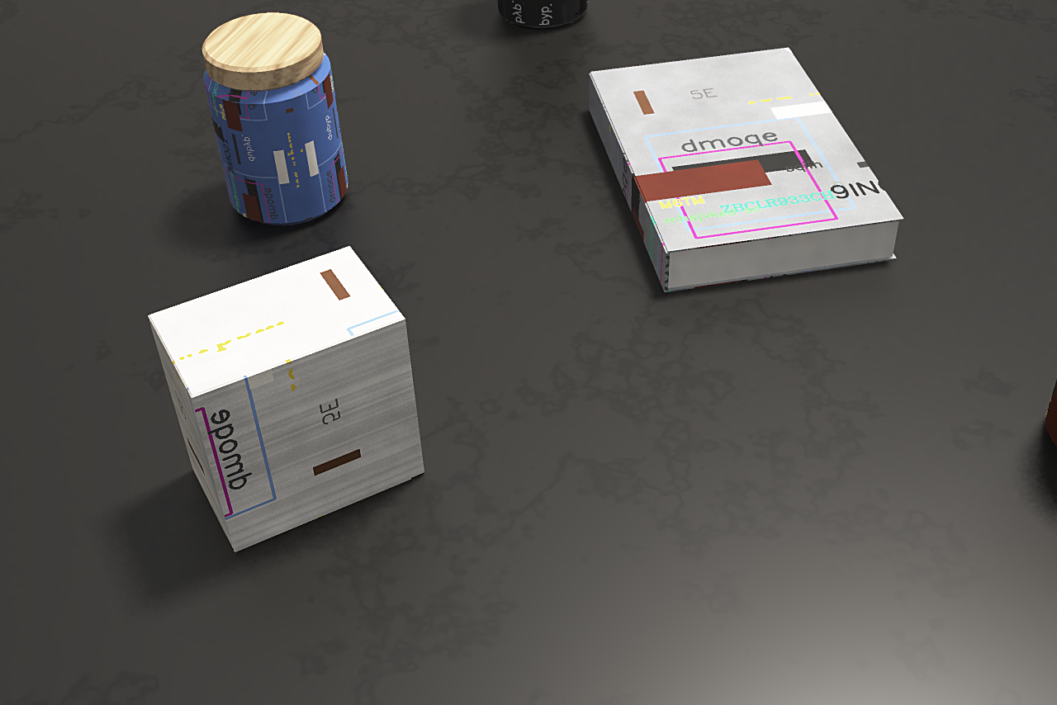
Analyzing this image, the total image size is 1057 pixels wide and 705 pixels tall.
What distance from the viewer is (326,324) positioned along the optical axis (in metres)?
0.56

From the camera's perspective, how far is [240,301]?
0.58 metres

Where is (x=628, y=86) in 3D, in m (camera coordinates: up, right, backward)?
(0.169, 0.064, -0.838)

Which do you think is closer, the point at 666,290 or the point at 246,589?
the point at 246,589

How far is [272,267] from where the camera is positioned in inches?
29.80

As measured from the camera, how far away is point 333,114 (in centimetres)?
76.2

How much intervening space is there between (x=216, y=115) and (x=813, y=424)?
37.0cm

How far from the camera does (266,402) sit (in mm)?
555

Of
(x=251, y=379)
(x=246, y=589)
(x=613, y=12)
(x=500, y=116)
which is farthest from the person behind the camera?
(x=613, y=12)

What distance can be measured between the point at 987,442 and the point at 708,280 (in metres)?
0.17

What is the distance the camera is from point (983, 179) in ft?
2.62

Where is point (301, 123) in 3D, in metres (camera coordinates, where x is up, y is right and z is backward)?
(0.128, -0.127, -0.741)

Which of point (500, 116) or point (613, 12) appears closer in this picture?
point (500, 116)

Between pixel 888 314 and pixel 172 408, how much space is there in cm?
37.8

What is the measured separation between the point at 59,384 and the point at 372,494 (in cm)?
19.0

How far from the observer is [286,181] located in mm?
759

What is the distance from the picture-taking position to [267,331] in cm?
56.3

